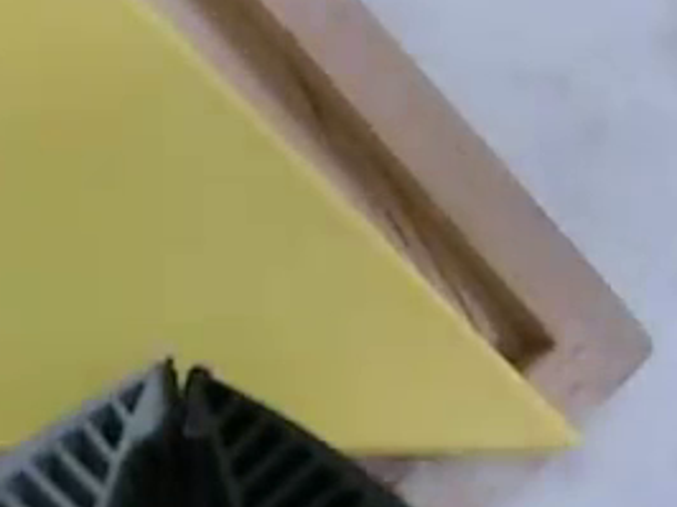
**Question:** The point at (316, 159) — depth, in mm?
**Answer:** 135 millimetres

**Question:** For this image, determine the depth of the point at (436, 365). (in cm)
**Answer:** 13.7 centimetres

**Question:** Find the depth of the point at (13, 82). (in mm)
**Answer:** 125 millimetres

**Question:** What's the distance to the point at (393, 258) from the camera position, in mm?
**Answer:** 136 millimetres

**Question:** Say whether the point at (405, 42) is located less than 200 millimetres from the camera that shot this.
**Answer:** Yes

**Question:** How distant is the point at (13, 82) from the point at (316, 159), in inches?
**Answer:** 1.4 inches

